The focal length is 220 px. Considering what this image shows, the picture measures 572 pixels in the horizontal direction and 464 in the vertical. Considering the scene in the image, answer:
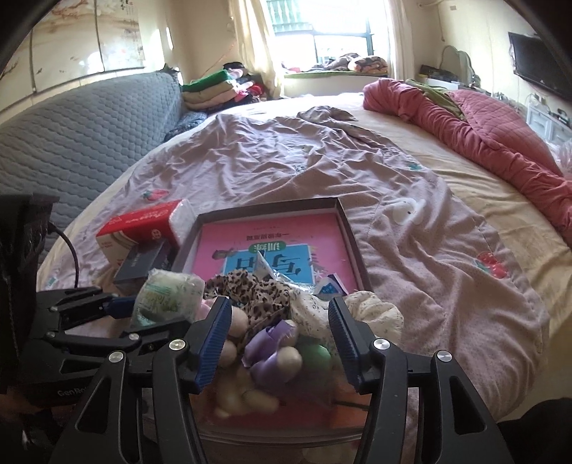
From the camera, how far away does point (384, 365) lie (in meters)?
0.063

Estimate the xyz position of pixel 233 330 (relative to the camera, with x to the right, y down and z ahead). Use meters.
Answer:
(-0.036, 0.064, 0.153)

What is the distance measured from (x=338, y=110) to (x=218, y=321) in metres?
0.938

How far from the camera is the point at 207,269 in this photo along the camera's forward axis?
0.951 ft

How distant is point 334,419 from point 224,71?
211.2cm

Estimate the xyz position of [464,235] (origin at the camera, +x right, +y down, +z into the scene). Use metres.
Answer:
(0.281, -0.014, 0.253)

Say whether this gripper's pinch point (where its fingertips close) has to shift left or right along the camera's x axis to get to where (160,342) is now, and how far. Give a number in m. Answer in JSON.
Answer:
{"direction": "left", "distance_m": 0.081}

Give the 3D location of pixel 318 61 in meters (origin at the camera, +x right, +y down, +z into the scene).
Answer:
(0.567, -2.826, 2.510)

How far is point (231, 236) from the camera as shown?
32.9cm

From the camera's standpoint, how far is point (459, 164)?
0.443 meters

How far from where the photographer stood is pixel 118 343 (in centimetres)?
9.3

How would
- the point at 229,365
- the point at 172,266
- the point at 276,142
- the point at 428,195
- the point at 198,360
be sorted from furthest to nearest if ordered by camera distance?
the point at 276,142 → the point at 428,195 → the point at 172,266 → the point at 229,365 → the point at 198,360

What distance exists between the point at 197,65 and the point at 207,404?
3.096m

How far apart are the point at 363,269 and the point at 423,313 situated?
8.4cm

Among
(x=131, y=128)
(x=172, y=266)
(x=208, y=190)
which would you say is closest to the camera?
(x=172, y=266)

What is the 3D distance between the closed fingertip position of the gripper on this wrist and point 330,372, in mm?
61

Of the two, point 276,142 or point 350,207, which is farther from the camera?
point 276,142

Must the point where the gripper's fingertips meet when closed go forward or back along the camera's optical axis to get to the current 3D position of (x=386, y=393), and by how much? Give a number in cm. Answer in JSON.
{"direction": "back", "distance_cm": 7.9}

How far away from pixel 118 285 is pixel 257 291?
0.206 metres

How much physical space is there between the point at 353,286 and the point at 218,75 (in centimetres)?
199.1

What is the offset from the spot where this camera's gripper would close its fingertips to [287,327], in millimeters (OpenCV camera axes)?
(2, 18, 7)

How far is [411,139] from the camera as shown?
59.2 cm

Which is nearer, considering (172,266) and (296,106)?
(172,266)

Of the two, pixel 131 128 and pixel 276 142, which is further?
pixel 131 128

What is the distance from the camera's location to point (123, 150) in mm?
844

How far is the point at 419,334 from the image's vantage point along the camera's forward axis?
177 mm

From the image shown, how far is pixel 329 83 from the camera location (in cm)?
225.0
